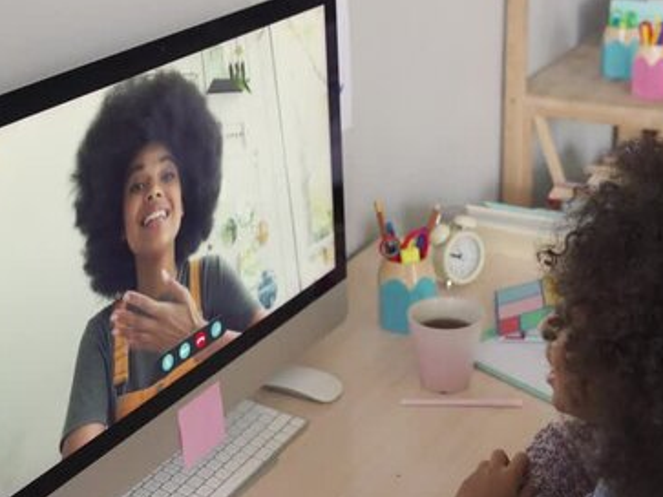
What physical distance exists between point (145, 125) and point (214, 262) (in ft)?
0.59

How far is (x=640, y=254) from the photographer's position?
0.80 m

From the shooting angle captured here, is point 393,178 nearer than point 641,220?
No

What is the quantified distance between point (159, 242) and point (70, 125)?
16 centimetres

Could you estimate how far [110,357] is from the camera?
1011 millimetres

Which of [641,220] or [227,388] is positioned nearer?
[641,220]

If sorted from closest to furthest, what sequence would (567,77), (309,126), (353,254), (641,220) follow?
(641,220) < (309,126) < (353,254) < (567,77)

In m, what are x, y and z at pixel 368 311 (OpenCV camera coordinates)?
(0.05, 0.08, 1.53)

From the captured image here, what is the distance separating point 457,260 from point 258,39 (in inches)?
22.5

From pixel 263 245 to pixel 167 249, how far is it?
0.54 ft

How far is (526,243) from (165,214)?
2.51ft

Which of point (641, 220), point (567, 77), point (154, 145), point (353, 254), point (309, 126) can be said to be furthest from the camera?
point (567, 77)

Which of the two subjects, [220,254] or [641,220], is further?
[220,254]

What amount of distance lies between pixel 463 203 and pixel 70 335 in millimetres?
1061

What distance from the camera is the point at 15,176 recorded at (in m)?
0.88

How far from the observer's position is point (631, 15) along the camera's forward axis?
1.92m

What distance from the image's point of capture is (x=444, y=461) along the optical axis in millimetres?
1207

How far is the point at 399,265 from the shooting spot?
57.2 inches

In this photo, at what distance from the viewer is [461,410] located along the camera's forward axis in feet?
4.27

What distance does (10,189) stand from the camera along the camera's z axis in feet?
2.89

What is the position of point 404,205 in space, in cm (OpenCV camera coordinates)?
(11, -7, 177)

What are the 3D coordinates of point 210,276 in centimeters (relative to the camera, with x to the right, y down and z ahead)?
(-12, 3, 112)

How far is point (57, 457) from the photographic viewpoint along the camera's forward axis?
98 cm
